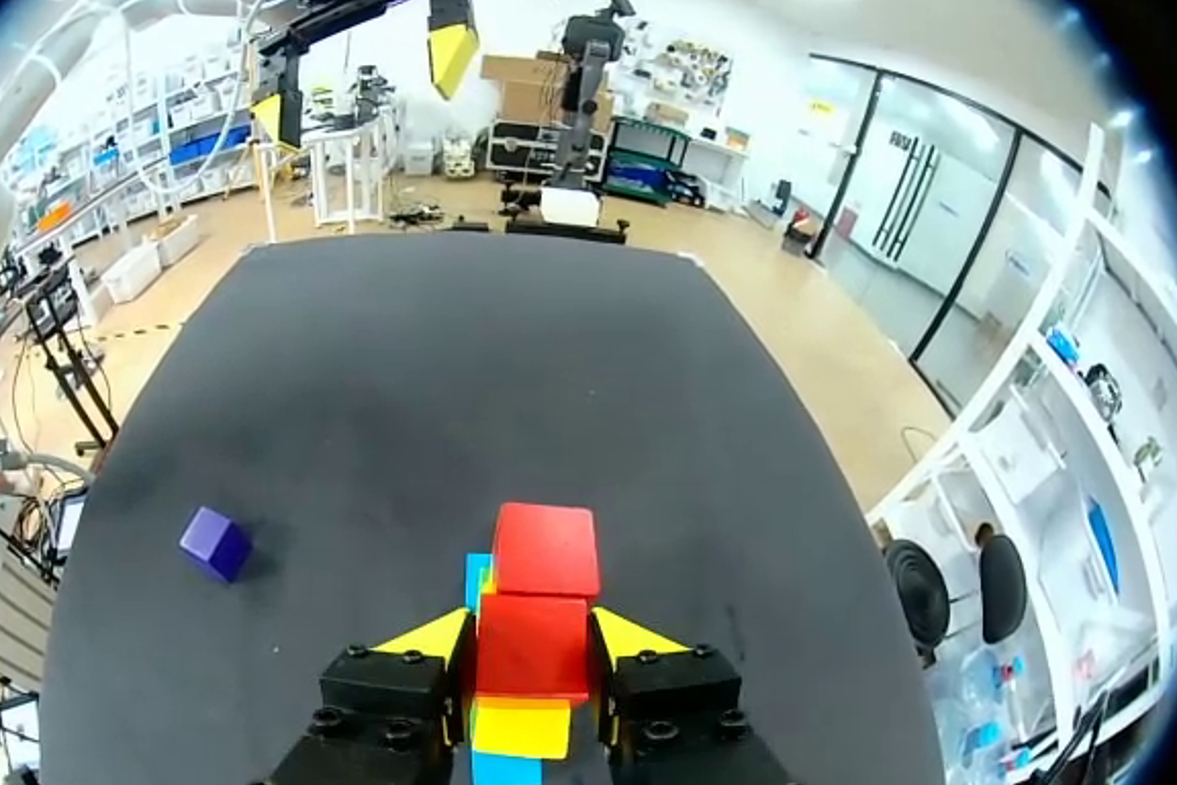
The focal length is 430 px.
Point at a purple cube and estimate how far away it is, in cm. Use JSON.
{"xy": [213, 538], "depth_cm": 19.0}
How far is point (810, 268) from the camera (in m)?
3.031
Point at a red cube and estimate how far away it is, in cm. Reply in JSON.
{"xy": [544, 544], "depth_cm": 11.9}
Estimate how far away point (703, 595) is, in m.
0.248
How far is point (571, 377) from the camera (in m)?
0.360
